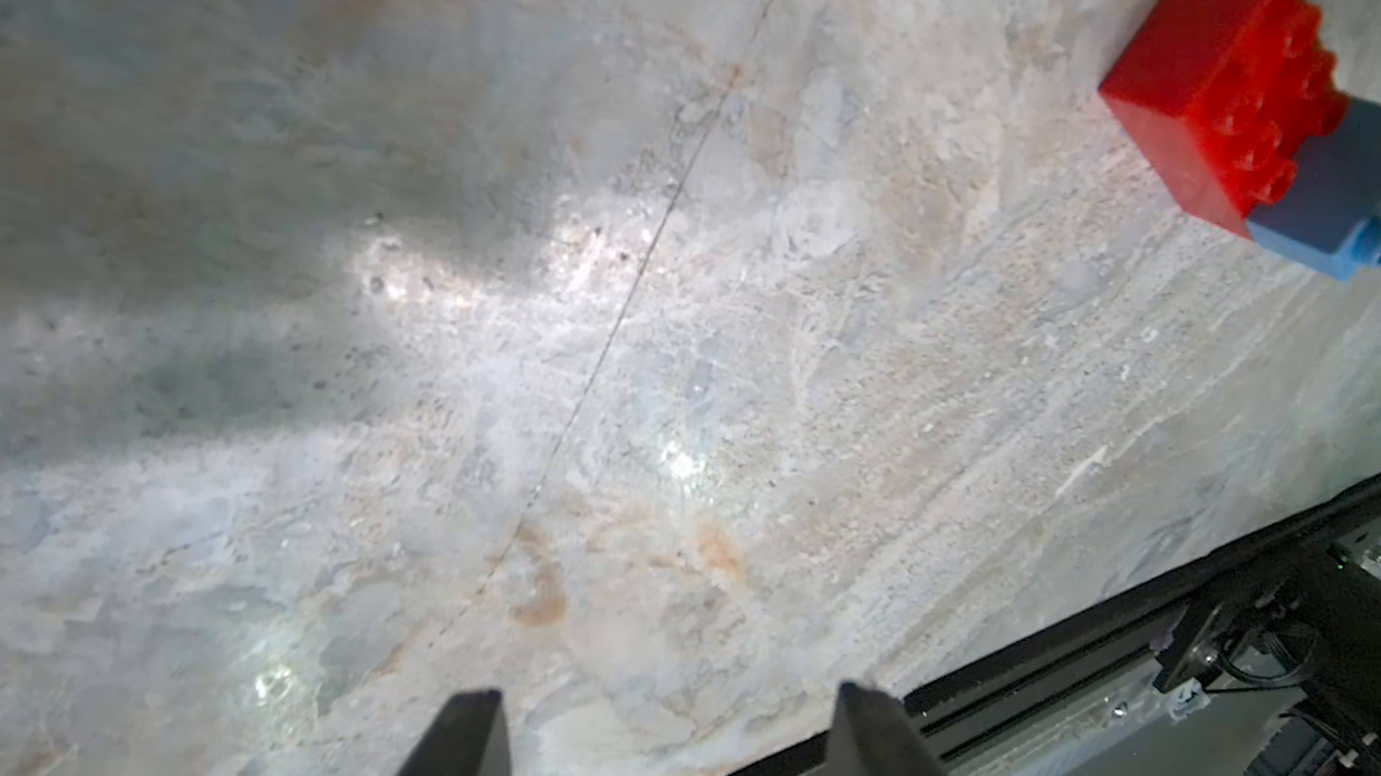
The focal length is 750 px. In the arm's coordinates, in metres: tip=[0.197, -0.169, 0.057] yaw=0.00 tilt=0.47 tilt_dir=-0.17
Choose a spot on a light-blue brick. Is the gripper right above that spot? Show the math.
Light-blue brick: at (1321, 201)
Going straight down, the gripper lands at: (535, 455)
Error right in the image ≈ 0.167 m
Error up in the image ≈ 0.026 m
Image right, in the arm's axes = (cos(yaw), sin(yaw)) = (cos(0.00), sin(0.00)) = (1.000, 0.000)
Image up, in the arm's axes = (-sin(yaw), cos(yaw)) = (0.000, 1.000)
Move = error right · image right + error up · image up = 0.167 · (1.000, 0.000) + 0.026 · (0.000, 1.000) = (0.167, 0.026) m
New position = tip + move = (0.197, -0.169) + (0.167, 0.026) = (0.364, -0.143) m
Length of the move = √(0.167² + 0.026²) = 0.169 m
Lined up (within 0.02 m)? 0.169 ≥ 0.02, so no
